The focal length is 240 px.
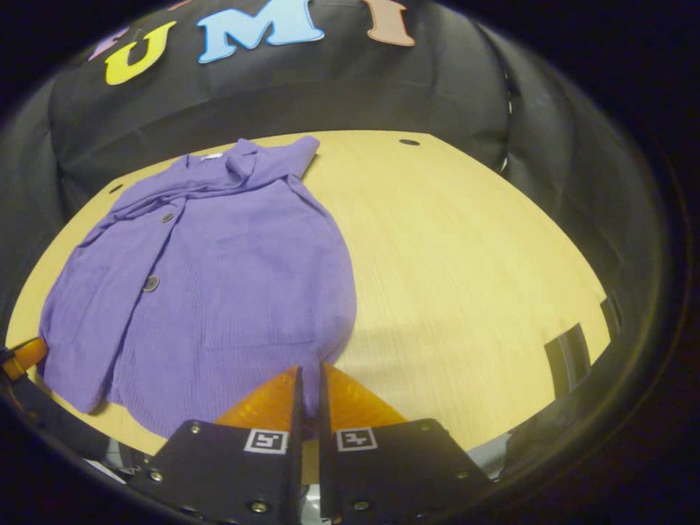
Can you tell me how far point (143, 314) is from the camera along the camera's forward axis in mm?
140

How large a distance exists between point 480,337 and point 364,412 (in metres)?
0.12

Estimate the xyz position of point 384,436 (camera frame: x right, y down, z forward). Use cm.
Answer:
(1.6, 6.9, 6.1)

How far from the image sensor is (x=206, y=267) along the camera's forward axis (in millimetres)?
184

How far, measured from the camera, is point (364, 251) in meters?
0.22

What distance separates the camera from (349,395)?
10.0 cm

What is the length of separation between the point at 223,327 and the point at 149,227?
21.8 centimetres

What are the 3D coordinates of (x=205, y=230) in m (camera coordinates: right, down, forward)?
(-0.157, -0.042, 0.221)

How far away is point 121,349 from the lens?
0.363ft

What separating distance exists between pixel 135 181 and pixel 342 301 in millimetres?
689

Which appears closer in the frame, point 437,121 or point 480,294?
point 480,294

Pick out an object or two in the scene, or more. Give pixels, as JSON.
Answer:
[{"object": "black bracket", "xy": [570, 350]}]

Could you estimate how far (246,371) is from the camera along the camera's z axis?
12.6 centimetres

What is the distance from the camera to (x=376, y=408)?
0.290 feet

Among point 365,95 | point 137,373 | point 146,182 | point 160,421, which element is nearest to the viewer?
point 160,421

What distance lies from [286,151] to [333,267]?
0.818ft

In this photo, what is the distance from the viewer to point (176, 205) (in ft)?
0.82
